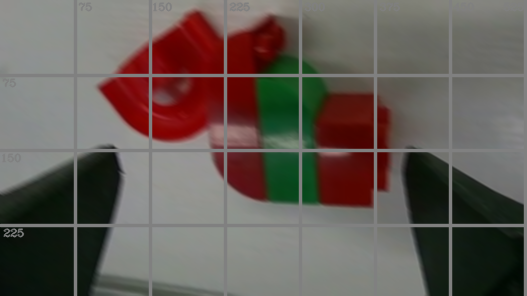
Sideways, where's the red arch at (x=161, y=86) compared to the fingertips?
0.040 metres left.
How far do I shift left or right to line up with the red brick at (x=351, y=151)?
0.030 metres right to line up with the red brick at (x=351, y=151).
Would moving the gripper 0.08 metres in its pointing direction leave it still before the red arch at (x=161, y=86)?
Nope
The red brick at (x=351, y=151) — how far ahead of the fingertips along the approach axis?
I'd say 0.012 metres.
